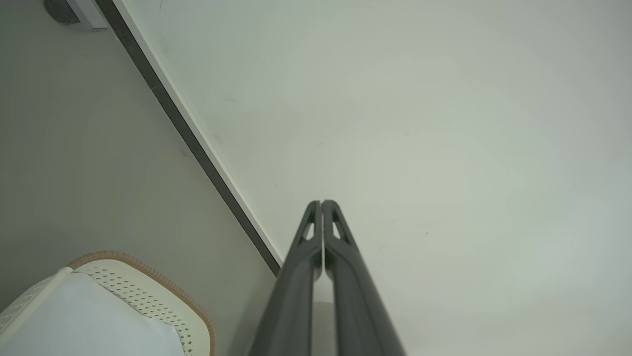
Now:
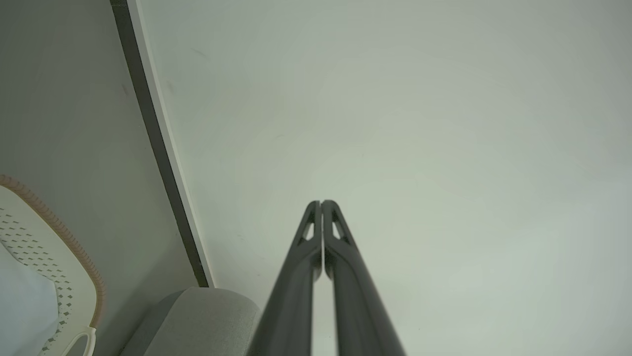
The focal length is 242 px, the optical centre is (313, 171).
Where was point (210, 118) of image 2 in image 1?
[256, 152]
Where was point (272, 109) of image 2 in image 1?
[305, 124]
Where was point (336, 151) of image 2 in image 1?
[379, 140]
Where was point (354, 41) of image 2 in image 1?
[357, 29]
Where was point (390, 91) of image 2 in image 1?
[412, 61]
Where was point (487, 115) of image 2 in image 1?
[534, 41]
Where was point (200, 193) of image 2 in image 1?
[270, 220]
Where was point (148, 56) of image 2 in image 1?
[192, 120]
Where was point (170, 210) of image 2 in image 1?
[251, 243]
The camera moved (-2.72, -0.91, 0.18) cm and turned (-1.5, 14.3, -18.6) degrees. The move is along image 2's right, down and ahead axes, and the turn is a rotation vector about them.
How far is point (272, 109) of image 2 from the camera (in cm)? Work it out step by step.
Same point in image 1: (305, 124)
Lens distortion: small
Without the rotation = (305, 124) rotated by (1.5, -14.3, 18.6) degrees = (261, 106)
Parallax in x = 261 - 272 = -11 px
Pixels from centre = 261 - 313 = -52 px
Depth = (focal length * move right - pixels from centre * move ahead) / parallax = (242 * (-2.72) - (-52) * 0.18) / (-11) = (-658.24 - (-9.36)) / (-11) = -648.88 / (-11) = 59.0 cm
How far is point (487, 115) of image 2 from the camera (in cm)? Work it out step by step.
Same point in image 1: (534, 41)
Lens distortion: too large to triangulate
Estimated depth: about 56.4 cm
